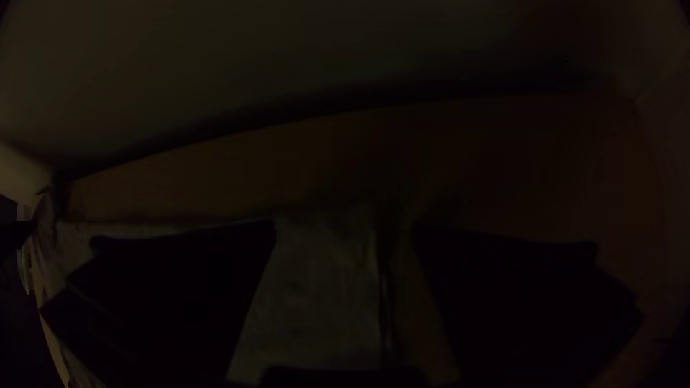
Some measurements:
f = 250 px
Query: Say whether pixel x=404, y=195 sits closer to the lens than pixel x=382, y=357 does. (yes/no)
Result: No
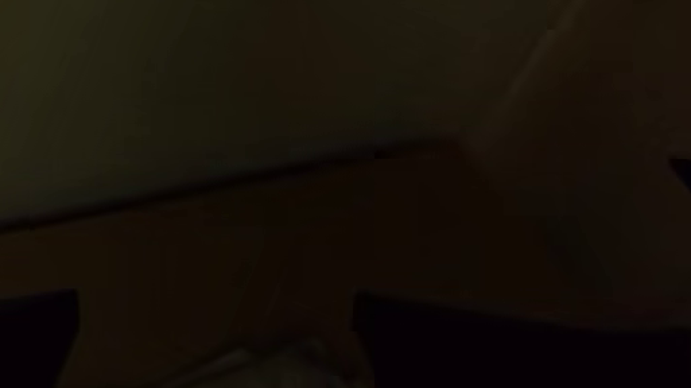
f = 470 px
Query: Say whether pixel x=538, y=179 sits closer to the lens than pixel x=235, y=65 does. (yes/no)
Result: No
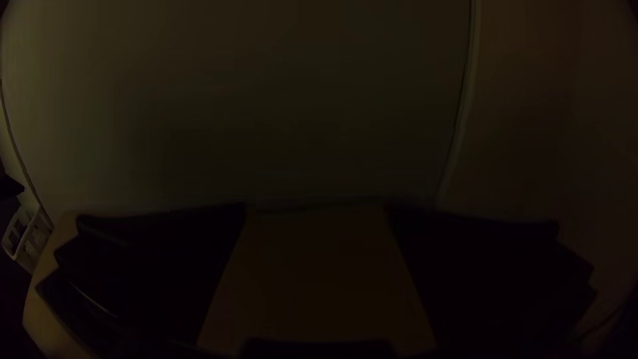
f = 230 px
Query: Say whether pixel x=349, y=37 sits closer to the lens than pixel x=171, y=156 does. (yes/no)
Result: Yes
